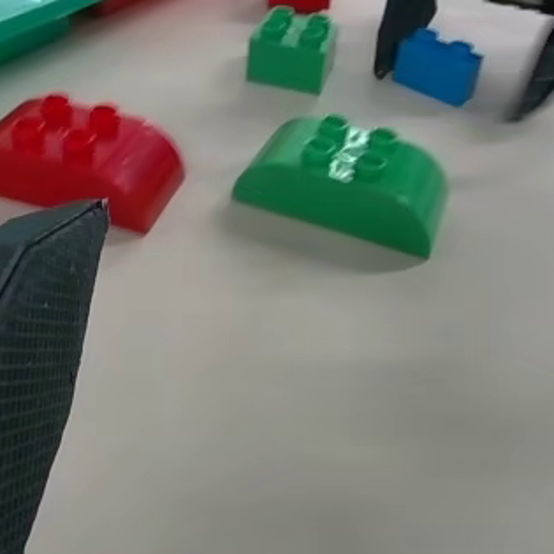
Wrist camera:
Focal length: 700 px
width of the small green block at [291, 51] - 3 centimetres
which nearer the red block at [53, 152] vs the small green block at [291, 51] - The red block
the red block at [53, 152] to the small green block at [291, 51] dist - 11 centimetres
